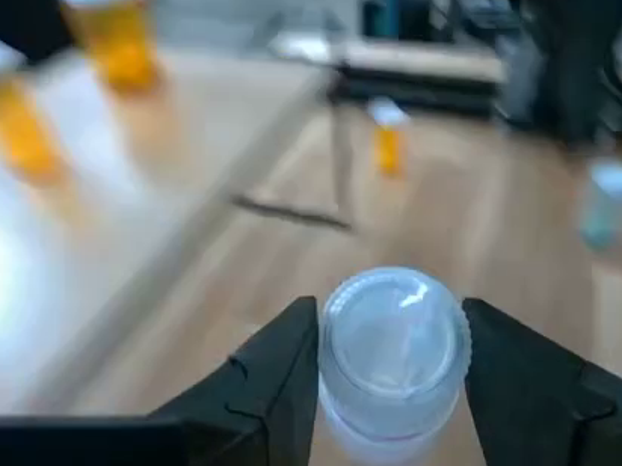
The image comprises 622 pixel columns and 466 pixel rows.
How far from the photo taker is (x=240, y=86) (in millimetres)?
330

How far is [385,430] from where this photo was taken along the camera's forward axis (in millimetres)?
101

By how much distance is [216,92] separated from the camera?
1.075 ft

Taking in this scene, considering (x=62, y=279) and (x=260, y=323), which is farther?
(x=260, y=323)

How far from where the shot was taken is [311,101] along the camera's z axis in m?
0.310

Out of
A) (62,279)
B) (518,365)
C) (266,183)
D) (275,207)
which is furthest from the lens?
(266,183)

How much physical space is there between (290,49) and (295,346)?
70.9 cm

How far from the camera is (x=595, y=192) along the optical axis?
1.188 feet

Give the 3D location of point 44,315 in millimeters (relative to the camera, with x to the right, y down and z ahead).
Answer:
(-101, 32, 195)

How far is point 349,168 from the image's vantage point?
50.1cm

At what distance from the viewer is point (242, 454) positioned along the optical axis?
5.2cm

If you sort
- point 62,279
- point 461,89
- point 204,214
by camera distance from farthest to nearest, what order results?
point 461,89, point 204,214, point 62,279

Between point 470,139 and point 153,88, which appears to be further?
point 470,139

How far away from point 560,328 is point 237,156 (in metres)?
0.248

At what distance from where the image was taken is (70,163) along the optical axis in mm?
277

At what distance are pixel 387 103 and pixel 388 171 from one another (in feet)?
0.453

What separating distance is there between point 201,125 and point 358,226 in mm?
183

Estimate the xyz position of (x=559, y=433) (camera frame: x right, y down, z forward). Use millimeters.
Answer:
(33, 27, 62)

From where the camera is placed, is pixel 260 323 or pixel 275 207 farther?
pixel 275 207

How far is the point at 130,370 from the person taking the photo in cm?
34.7

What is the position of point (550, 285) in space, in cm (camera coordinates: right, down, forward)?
(18.2, 4.0, 35.7)

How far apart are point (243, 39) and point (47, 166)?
261.3 cm
